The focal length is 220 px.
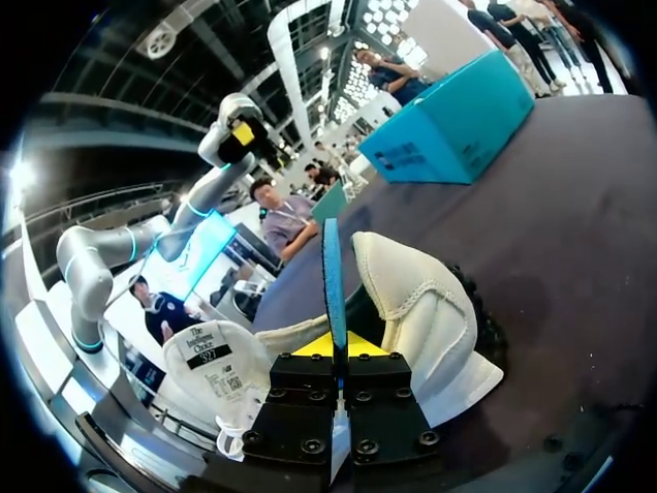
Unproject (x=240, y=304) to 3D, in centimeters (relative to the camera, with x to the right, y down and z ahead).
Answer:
(-143.9, 92.1, 323.3)

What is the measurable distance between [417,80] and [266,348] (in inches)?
88.64

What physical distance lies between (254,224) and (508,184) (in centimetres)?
547.1

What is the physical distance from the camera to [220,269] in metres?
3.843

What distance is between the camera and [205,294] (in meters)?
3.130

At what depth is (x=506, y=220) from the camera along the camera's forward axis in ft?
0.541

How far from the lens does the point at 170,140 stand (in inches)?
166.72

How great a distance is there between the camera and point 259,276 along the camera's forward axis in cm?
385.6

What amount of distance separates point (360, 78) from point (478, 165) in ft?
25.416

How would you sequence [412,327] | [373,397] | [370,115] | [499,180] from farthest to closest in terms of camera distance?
[370,115], [499,180], [412,327], [373,397]

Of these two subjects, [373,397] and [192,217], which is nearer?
[373,397]

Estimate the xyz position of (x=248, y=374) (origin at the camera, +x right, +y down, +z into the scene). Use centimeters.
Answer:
(-5.9, 9.0, 12.8)

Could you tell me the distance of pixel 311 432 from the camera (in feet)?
0.156

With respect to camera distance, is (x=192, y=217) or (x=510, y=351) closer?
(x=510, y=351)

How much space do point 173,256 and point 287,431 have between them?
2.549ft

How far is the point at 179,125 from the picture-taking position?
418.9cm

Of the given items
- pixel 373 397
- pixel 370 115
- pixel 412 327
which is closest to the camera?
pixel 373 397

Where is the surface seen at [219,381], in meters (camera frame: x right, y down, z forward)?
(-0.079, 0.094, 0.118)

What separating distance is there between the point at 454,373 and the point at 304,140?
815.6 cm

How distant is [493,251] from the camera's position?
0.160 meters

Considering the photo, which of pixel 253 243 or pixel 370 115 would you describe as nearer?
pixel 253 243

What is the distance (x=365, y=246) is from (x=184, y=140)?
6942 mm

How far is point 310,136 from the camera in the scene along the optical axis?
712.6 centimetres
